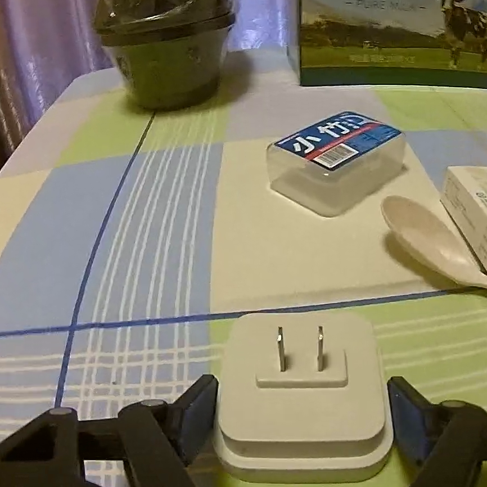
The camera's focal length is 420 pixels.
grip width for the white plug adapter - 55mm
measured depth of the white plug adapter - 131mm
the white spoon at (419, 230) observed depth - 216mm
